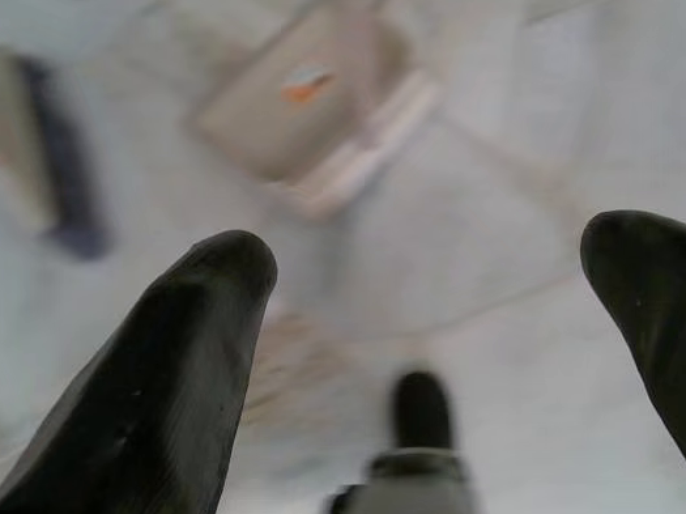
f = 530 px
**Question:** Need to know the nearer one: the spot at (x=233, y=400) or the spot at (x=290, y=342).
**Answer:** The spot at (x=233, y=400)

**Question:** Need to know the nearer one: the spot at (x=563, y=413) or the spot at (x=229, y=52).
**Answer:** The spot at (x=563, y=413)

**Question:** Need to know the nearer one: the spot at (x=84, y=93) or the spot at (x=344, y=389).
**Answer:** The spot at (x=344, y=389)

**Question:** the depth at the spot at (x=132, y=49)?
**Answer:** 79 centimetres

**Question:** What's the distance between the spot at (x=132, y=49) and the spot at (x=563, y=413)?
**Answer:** 77 centimetres

